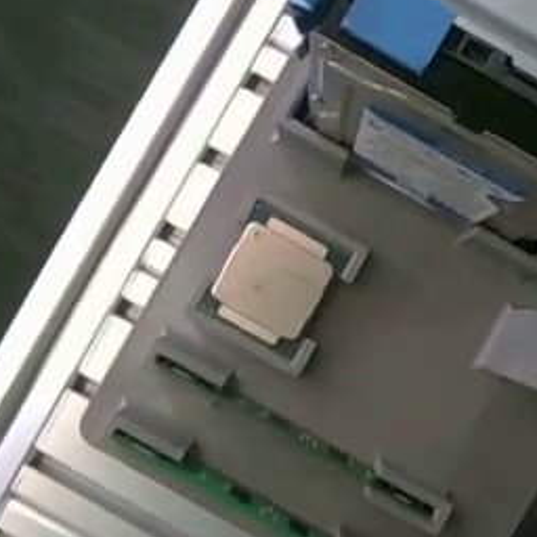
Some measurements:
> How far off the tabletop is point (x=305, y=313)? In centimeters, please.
2.2
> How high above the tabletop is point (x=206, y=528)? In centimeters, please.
0.0
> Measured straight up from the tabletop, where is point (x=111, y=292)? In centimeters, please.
0.0
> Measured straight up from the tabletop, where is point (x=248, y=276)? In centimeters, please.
2.2
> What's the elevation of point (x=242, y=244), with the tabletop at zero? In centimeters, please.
2.2
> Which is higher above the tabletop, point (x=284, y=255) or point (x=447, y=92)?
point (x=447, y=92)
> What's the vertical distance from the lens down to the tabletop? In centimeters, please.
38.1
